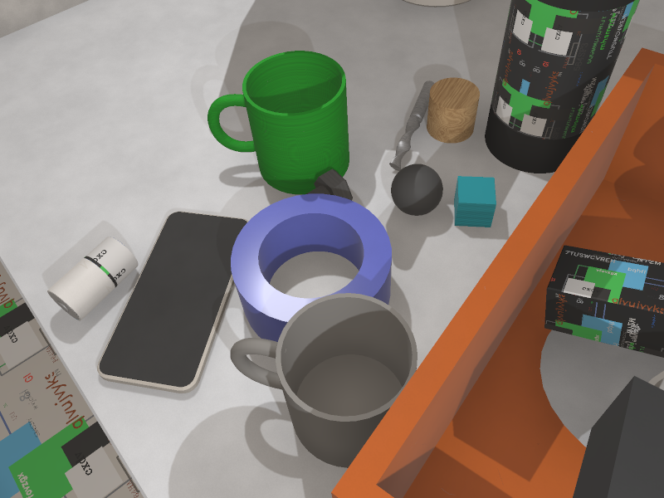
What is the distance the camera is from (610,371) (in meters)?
0.393

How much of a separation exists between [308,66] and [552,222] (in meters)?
0.264

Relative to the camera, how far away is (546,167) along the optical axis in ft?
1.692

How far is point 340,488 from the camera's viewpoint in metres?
0.255

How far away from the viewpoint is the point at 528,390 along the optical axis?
399 millimetres

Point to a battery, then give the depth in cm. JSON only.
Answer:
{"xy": [93, 278], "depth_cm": 44.4}

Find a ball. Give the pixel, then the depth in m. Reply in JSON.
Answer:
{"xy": [417, 189], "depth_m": 0.468}

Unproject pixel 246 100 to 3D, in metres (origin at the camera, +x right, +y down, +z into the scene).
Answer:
(-0.067, -0.118, 0.467)

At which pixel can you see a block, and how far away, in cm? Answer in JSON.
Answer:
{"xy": [475, 201], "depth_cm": 46.8}

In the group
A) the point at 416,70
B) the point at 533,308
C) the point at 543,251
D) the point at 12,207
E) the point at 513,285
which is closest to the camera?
the point at 513,285

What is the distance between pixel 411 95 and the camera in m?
0.597

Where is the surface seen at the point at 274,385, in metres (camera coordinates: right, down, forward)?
(-0.038, 0.091, 0.392)

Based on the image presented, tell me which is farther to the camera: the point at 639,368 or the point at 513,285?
the point at 639,368

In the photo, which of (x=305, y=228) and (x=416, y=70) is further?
(x=416, y=70)

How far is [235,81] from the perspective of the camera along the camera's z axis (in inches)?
24.67

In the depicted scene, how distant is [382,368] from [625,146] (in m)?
0.268

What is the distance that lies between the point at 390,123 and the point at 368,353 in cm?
25.4

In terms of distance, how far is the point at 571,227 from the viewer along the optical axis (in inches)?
18.28

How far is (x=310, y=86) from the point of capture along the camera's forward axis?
1.729ft

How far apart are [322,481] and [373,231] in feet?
0.573
